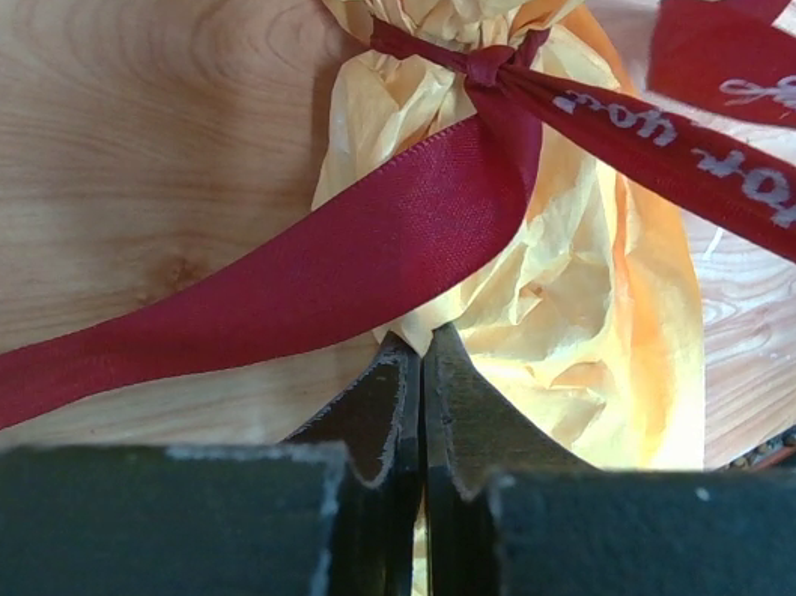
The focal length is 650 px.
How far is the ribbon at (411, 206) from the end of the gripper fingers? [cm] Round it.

4

